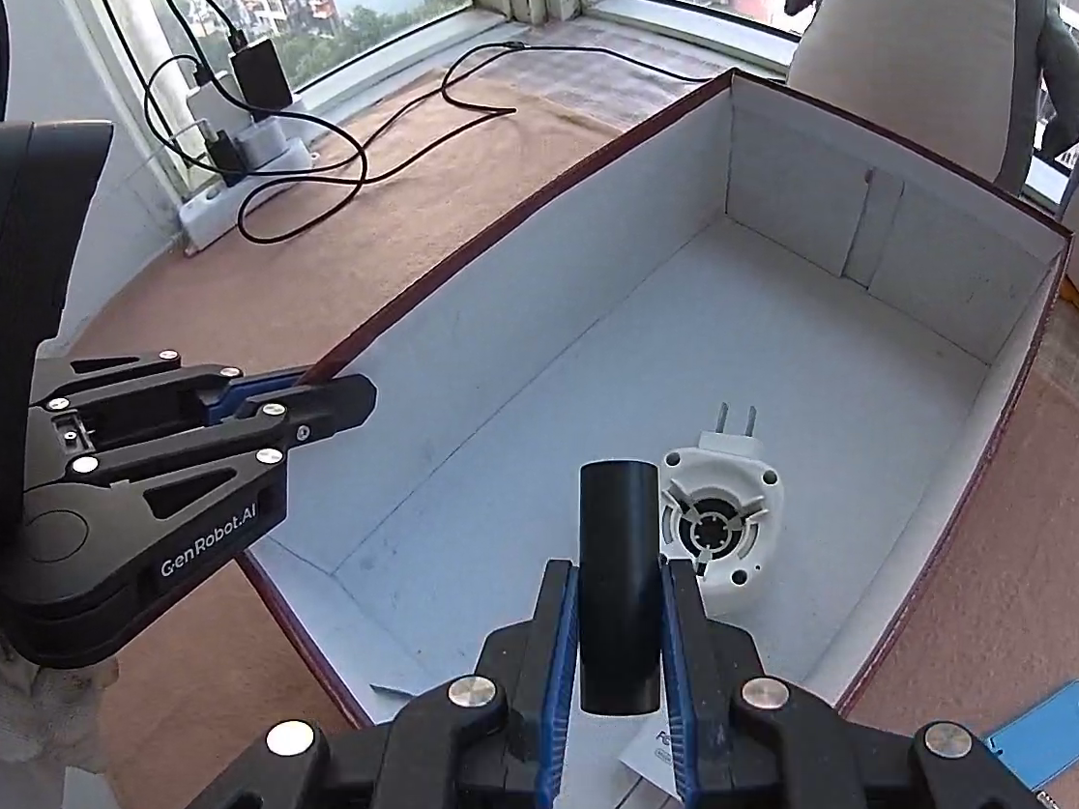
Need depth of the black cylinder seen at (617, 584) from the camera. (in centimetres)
11.1 centimetres

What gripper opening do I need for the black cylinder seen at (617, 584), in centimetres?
1.6 centimetres

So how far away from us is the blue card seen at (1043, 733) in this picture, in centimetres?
18.5 centimetres

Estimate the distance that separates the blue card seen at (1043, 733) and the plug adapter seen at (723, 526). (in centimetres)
17.9 centimetres

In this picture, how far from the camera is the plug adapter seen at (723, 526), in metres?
0.210 metres

